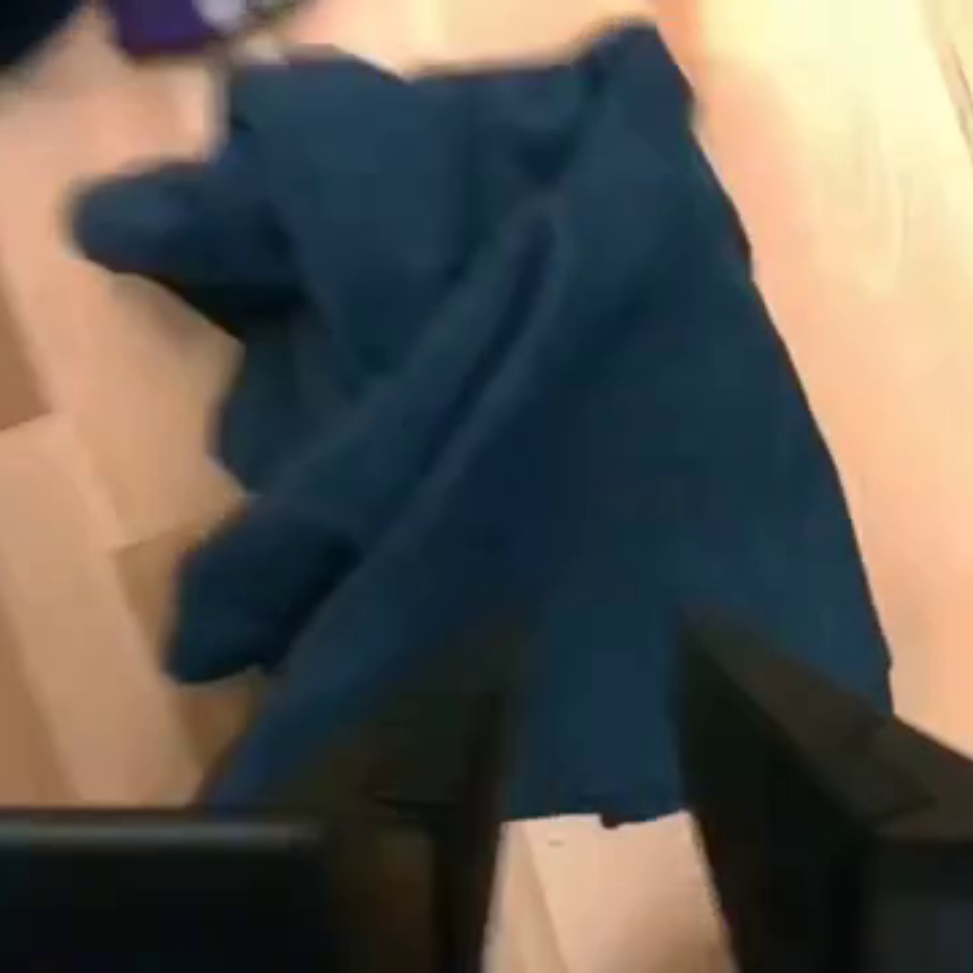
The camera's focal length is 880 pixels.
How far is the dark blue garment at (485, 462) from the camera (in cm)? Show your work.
Actual size ~ 19.9 cm
Edges: (404, 82), (560, 811)
Apparent size = sqrt((560 - 404)**2 + (811 - 82)**2) = 746 px
Distance = focal length * actual size / apparent size = 880 * 19.9 / 746 = 23.5 cm
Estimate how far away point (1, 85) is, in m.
0.26
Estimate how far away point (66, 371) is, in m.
0.26
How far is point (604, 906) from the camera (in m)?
0.27
